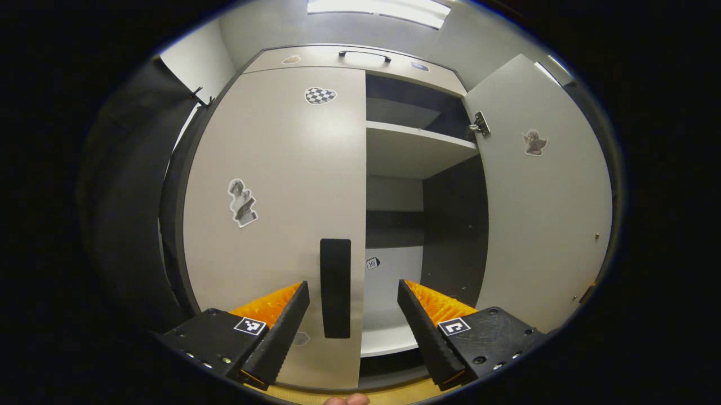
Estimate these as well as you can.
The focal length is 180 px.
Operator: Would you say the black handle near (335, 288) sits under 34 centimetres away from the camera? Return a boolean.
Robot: true
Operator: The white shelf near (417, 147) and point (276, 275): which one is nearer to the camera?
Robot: point (276, 275)
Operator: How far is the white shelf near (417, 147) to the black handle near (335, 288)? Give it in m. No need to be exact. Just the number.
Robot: 0.29
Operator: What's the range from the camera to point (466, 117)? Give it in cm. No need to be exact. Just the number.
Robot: 30
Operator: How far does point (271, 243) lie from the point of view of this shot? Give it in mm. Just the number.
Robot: 179
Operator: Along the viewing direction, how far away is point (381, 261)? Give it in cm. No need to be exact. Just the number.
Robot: 52
